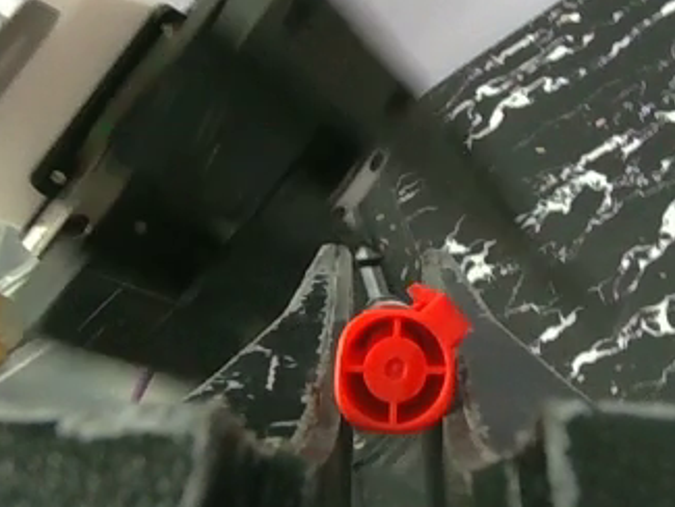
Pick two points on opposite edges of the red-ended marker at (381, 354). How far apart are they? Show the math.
True size: about 1.3 cm
Endpoints: (338, 345), (456, 372)
Apparent size = sqrt((456 - 338)^2 + (372 - 345)^2) = 121 px
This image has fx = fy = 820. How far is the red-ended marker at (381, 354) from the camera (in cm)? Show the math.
Distance = focal length * true size / apparent size = 820 * 1.3 / 121 = 8.8 cm
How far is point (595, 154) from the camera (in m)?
0.643
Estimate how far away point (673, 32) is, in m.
0.690
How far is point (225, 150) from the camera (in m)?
0.180
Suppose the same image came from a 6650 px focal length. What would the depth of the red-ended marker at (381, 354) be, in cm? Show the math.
Distance = focal length * true size / apparent size = 6650 * 1.3 / 121 = 71.4 cm
